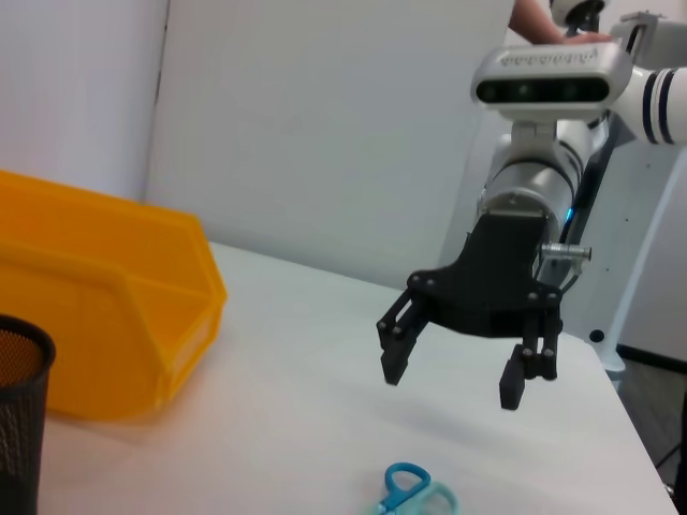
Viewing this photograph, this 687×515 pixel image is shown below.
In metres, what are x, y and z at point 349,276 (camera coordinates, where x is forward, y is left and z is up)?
(0.844, -0.017, -0.021)

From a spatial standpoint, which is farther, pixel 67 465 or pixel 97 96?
pixel 97 96

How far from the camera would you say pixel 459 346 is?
0.69 meters

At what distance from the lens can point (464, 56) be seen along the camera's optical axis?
743mm

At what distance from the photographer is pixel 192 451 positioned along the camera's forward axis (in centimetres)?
43.4

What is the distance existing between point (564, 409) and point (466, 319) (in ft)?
0.79

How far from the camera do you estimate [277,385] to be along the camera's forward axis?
535 mm

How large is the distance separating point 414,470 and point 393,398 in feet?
0.35

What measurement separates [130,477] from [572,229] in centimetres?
175.4

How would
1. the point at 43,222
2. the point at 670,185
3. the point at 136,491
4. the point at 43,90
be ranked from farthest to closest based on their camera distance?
the point at 670,185 > the point at 43,90 > the point at 43,222 > the point at 136,491

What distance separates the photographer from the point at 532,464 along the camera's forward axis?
508 mm

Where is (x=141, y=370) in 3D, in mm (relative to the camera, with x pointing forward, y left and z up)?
(412, 122, -69)

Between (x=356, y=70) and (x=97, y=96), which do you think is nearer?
(x=97, y=96)

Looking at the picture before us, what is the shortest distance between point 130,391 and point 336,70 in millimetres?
483

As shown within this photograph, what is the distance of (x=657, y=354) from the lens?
2823 mm

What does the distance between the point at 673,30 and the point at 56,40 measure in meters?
1.68

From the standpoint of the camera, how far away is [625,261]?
1.93 m

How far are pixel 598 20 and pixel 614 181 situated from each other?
1.517ft

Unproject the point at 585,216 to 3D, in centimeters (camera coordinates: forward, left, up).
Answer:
(191.9, -72.5, 12.9)

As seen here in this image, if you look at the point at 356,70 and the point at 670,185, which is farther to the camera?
the point at 670,185

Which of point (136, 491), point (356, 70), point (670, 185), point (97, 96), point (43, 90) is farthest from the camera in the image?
point (670, 185)

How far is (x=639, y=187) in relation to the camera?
186.6 centimetres

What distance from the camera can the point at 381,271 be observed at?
83.6 cm
